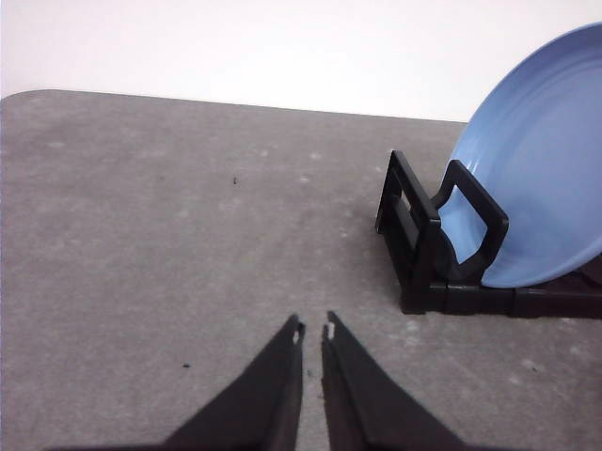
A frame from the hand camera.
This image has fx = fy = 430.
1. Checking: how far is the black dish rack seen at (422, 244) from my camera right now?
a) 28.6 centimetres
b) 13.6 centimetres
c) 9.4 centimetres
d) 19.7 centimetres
a)
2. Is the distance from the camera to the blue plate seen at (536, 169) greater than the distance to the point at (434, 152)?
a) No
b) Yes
a)
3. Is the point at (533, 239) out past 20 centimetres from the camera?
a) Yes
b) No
a)
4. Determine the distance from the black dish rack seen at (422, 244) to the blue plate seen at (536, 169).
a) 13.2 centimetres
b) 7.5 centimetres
a)
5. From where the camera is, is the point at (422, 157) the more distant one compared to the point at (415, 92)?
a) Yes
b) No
b)
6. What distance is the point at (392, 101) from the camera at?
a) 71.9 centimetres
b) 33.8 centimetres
a)
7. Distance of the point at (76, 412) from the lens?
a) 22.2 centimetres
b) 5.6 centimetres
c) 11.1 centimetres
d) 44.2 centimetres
a)
